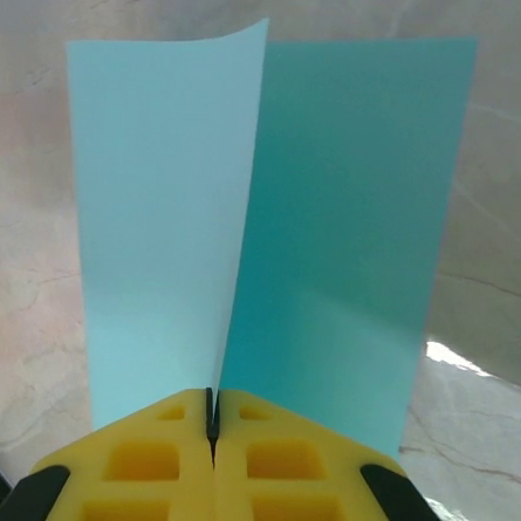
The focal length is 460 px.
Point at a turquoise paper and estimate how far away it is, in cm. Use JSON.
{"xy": [361, 120], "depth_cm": 9.3}
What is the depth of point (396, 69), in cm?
8.6
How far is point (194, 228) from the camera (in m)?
0.136
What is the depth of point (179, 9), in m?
0.119
